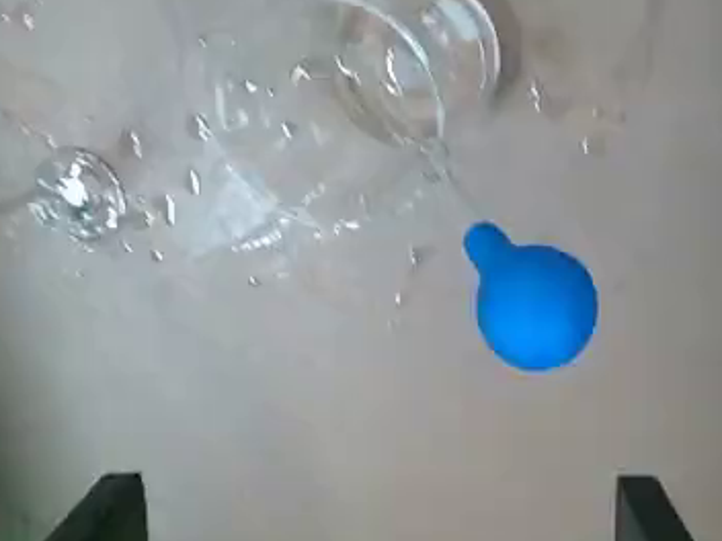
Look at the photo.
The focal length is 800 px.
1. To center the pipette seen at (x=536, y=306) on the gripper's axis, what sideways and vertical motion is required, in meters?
The gripper should go 0.036 meters right and 0.022 meters up.
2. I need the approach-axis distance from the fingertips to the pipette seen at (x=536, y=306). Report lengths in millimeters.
Approx. 55 millimeters.
